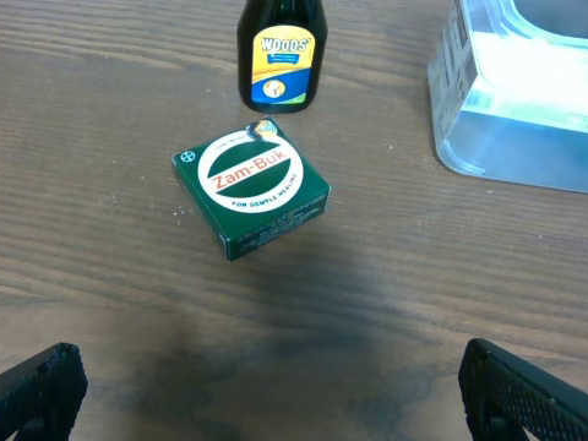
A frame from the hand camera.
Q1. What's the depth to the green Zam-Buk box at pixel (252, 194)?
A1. 206 millimeters

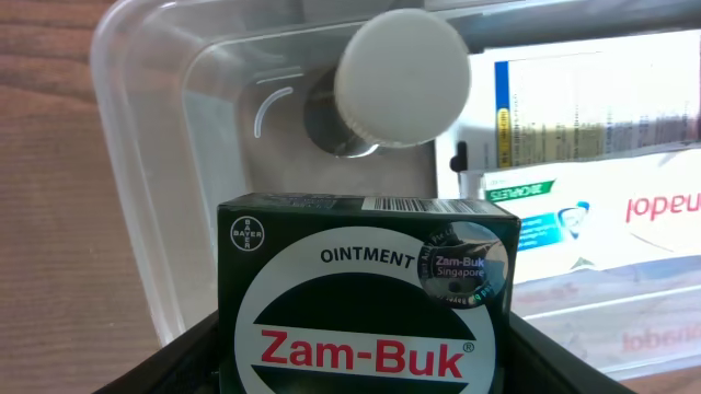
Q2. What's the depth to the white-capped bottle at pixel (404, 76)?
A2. 77 millimeters

